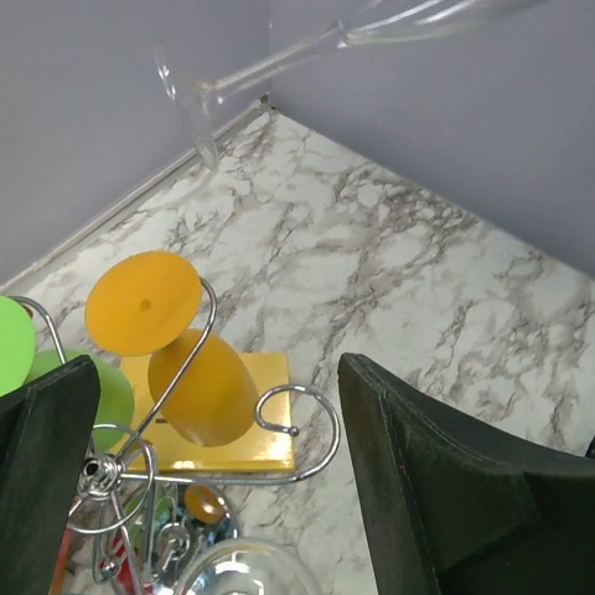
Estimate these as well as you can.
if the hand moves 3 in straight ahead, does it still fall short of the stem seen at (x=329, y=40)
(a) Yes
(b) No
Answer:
a
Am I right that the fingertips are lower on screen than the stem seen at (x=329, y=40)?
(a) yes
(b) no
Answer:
a
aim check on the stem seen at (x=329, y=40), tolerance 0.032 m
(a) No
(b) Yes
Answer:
a
